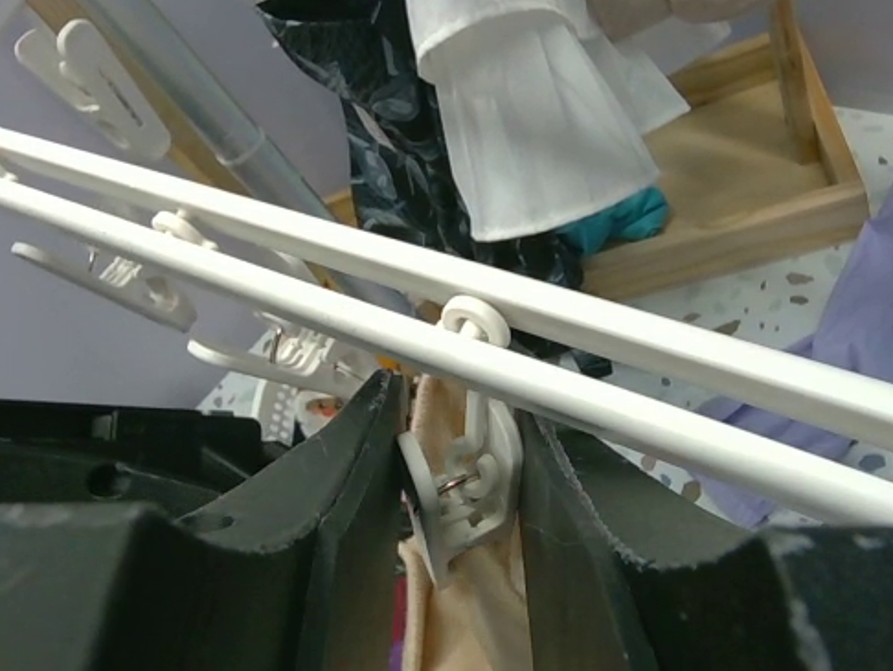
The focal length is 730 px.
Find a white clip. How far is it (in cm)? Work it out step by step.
Pixel: (74, 61)
Edges: (79, 112), (120, 65)
Span in pixels = sqrt((120 - 79)^2 + (112 - 65)^2) = 62 px
Physical span ≈ 2.0 cm
Distance = focal length * physical span / span in pixels = 730 * 2.0 / 62 = 23.5 cm
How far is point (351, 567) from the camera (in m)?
0.078
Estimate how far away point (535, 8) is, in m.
0.311
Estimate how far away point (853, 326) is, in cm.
48.1
